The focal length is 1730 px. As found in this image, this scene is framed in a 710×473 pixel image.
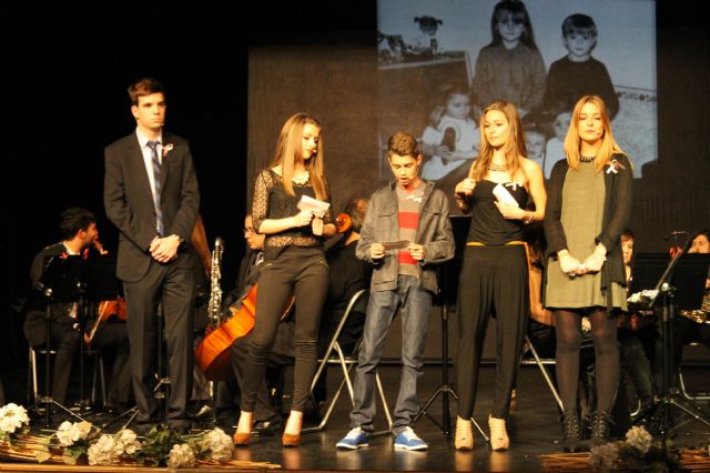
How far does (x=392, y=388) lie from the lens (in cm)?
1282

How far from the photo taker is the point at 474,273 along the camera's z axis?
799 cm

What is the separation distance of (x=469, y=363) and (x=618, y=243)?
875 millimetres

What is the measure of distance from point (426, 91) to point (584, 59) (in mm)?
1395

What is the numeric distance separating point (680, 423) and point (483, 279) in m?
1.95

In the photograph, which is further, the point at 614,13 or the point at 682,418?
the point at 614,13

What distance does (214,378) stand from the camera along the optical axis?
9.52m

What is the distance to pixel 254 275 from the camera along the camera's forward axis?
9.83 m

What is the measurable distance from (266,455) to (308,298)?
0.83 m

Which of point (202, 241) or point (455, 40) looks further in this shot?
point (455, 40)

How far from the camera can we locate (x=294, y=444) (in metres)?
8.18

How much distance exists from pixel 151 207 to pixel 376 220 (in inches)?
42.7

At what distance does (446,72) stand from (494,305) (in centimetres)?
723

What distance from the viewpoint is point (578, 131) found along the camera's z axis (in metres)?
8.05

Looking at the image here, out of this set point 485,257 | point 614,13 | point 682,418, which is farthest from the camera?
point 614,13

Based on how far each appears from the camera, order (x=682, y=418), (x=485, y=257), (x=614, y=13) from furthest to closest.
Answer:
1. (x=614, y=13)
2. (x=682, y=418)
3. (x=485, y=257)

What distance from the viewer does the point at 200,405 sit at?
10882 mm

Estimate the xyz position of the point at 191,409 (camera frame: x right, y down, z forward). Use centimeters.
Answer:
(-103, 109, 1096)

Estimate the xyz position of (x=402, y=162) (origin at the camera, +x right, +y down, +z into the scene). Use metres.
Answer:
(0.23, -0.35, 8.29)

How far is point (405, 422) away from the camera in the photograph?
8.18m

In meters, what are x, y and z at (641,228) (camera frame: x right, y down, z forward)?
(2.47, -0.07, 14.96)

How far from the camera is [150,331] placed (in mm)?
8168

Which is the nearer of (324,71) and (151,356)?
(151,356)
